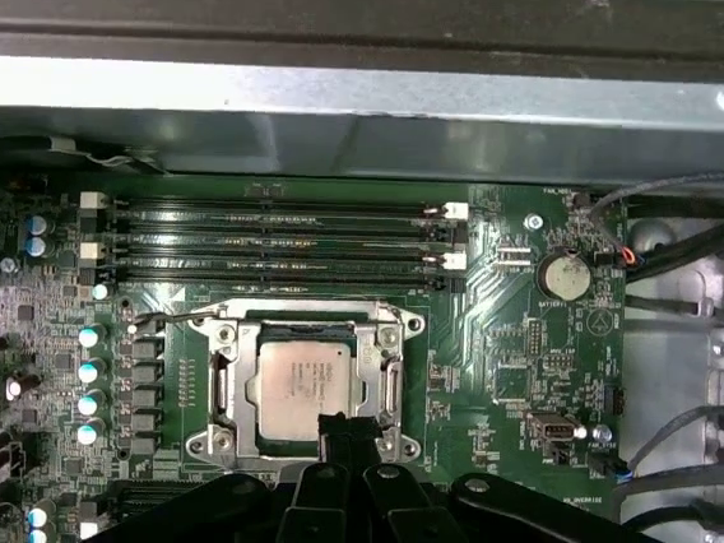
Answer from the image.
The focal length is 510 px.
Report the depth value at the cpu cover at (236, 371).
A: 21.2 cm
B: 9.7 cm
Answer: A
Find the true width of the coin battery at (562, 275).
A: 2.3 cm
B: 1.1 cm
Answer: A
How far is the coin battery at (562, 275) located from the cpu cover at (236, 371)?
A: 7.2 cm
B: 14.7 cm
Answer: B
